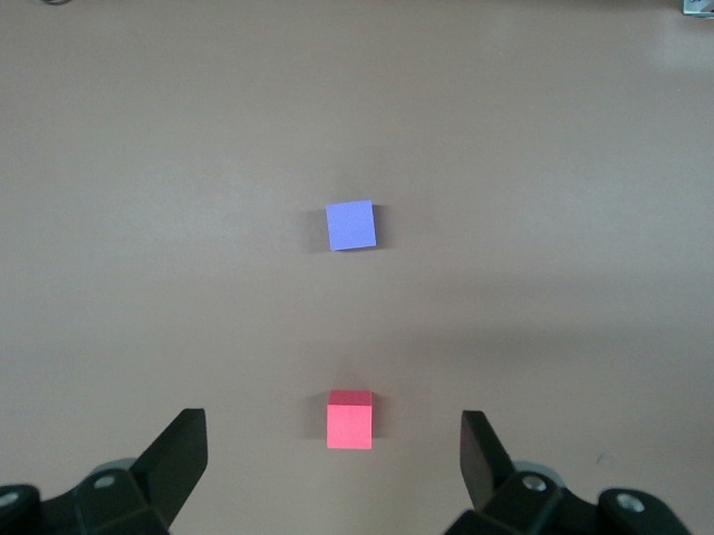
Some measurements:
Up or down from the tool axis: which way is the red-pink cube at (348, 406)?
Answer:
down
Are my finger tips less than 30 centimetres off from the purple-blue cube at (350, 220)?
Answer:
No
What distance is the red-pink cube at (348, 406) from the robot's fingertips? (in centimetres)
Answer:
44
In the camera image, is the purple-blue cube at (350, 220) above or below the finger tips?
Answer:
Above
